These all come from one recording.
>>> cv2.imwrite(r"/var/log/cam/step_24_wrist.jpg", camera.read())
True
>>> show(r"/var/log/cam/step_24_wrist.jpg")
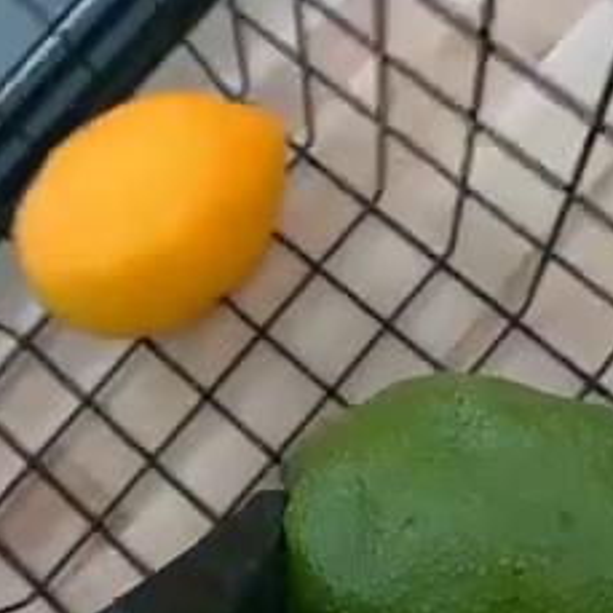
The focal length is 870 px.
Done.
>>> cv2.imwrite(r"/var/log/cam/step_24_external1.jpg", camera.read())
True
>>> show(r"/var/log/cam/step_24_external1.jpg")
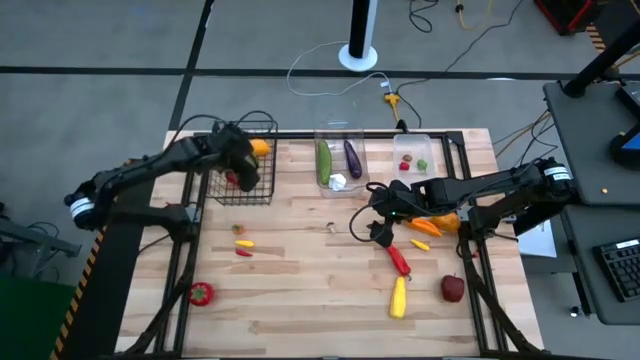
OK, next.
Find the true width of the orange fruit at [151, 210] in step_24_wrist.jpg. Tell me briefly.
Probably around 6.2 cm.

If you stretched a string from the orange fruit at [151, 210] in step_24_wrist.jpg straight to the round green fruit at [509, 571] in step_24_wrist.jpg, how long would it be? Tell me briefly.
Straight line: 16.4 cm.

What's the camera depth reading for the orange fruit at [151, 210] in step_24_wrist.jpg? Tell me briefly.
Depth: 21.6 cm.

